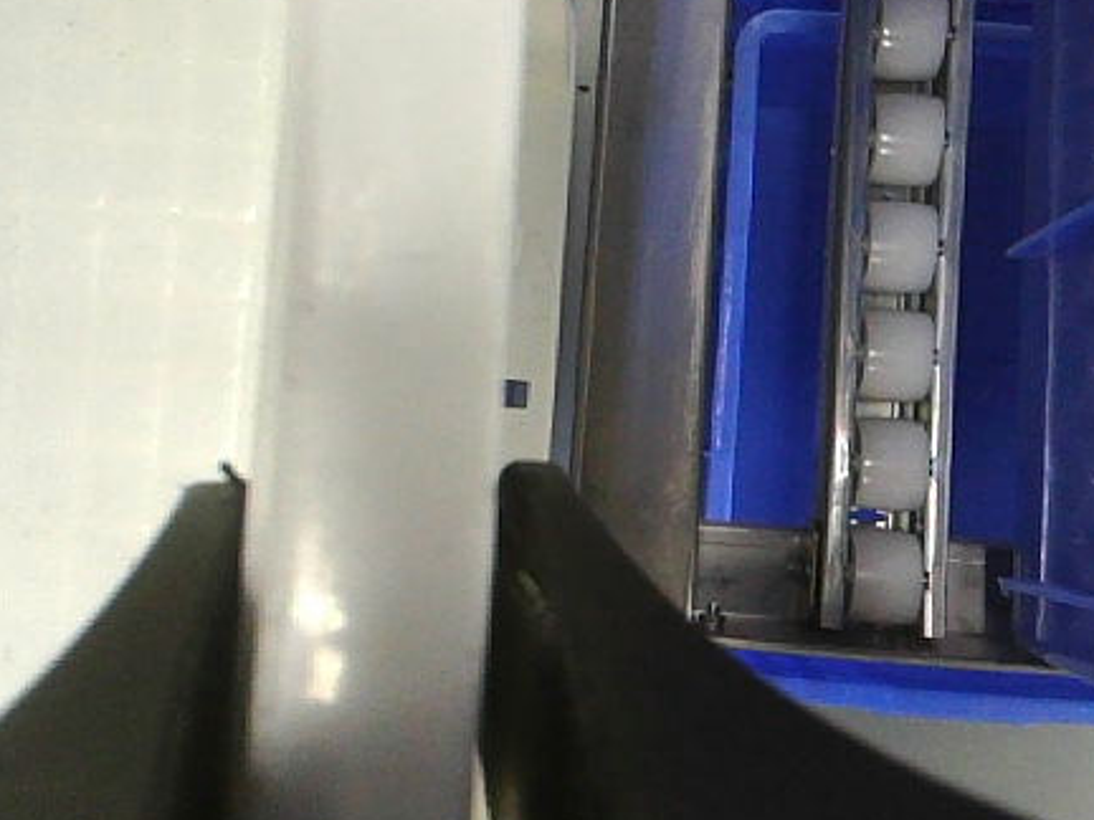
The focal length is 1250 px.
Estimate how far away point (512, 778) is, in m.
0.097
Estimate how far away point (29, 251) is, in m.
0.298
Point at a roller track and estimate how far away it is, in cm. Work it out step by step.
Pixel: (900, 256)
Endpoints: (837, 213), (961, 219)
Size in the image = √((961 - 837)² + (219 - 213)²) = 124 px
Actual size ≈ 3.9 cm
Distance from the camera = focal length · actual size / size in the image = 1250 · 3.9 / 124 = 39.3 cm
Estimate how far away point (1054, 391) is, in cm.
34.2
